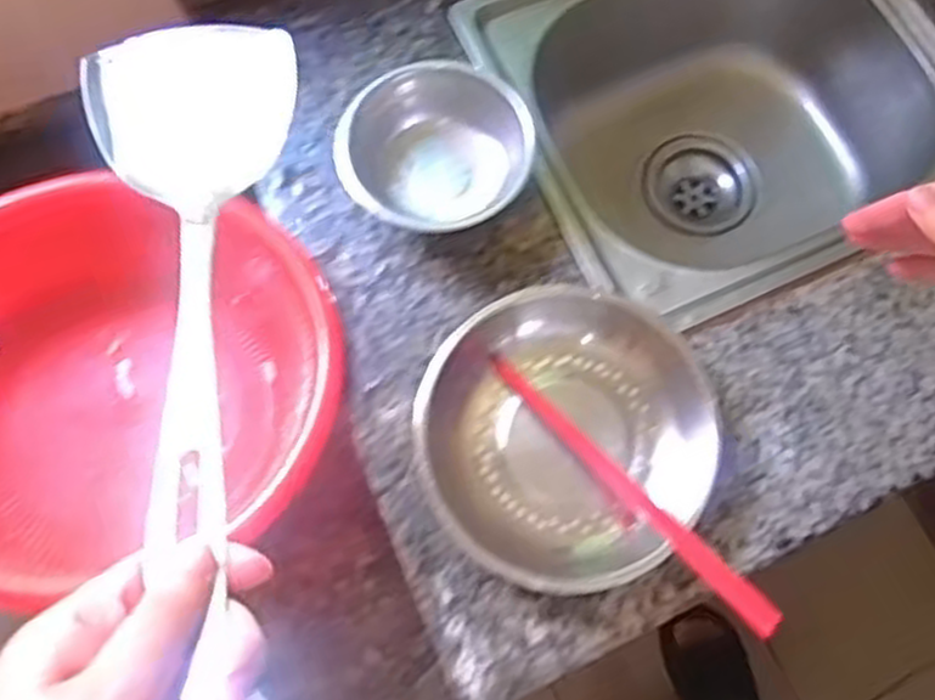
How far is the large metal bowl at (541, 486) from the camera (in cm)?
60.0
